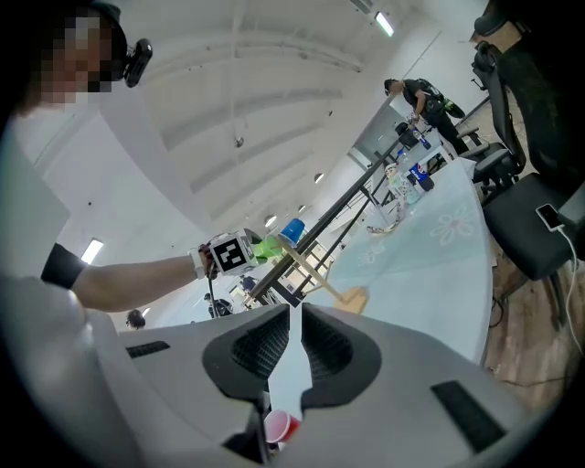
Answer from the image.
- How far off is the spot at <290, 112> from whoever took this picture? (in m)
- Estimated at 3.04 metres.
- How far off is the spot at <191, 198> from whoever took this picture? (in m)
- Estimated at 1.36 metres.
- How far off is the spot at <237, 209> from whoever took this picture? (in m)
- Estimated at 4.67 metres.
